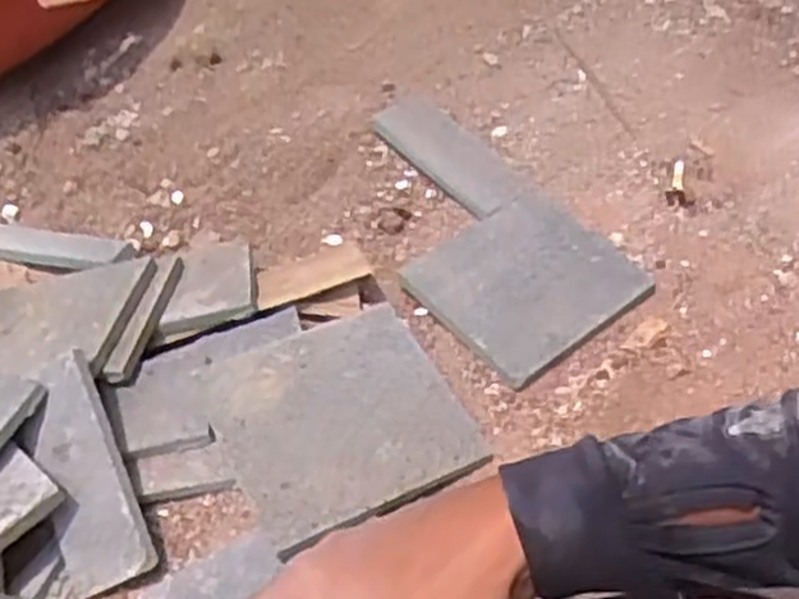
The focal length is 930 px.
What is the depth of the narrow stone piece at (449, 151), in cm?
83.0
